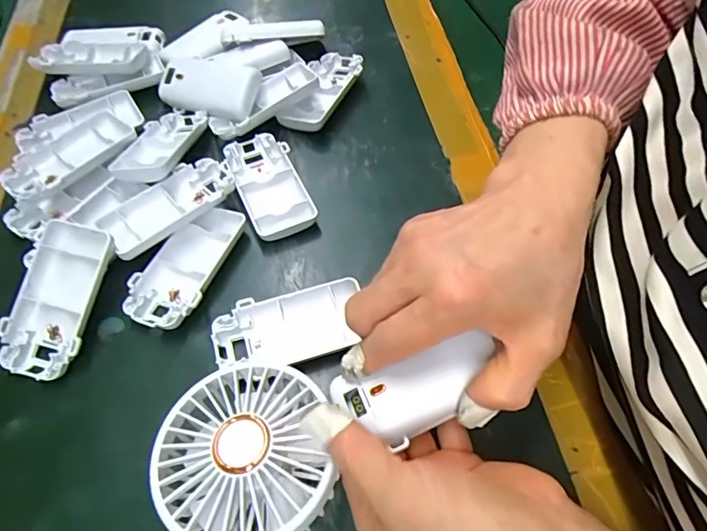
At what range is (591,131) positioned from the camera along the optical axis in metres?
0.230

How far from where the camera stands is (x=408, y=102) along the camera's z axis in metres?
0.413

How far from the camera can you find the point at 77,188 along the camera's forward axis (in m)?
0.359

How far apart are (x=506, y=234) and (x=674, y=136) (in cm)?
8.8

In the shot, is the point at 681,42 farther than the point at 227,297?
No

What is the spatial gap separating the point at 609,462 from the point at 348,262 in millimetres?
193

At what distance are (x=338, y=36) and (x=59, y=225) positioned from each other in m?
0.317

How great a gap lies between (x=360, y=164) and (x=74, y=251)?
21.0 cm

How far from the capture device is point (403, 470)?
0.182 meters

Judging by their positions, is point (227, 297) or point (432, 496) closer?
point (432, 496)

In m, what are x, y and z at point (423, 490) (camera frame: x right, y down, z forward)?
(0.026, 0.083, 0.175)

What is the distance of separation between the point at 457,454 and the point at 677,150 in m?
0.172

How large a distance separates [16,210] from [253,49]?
23.0 centimetres

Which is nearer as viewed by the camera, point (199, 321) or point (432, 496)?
point (432, 496)

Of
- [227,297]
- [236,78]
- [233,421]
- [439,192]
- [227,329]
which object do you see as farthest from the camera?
[236,78]

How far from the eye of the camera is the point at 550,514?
0.178 metres

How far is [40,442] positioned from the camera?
10.35 inches

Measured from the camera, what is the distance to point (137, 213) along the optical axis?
0.333 meters

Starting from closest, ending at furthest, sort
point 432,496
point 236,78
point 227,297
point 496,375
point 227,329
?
point 432,496
point 496,375
point 227,329
point 227,297
point 236,78

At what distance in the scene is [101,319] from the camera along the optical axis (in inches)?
11.89

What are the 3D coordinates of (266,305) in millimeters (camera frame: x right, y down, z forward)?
(-55, 25, 296)

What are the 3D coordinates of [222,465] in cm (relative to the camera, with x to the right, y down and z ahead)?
(-5.9, 9.0, 21.3)

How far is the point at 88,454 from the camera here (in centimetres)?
26.0
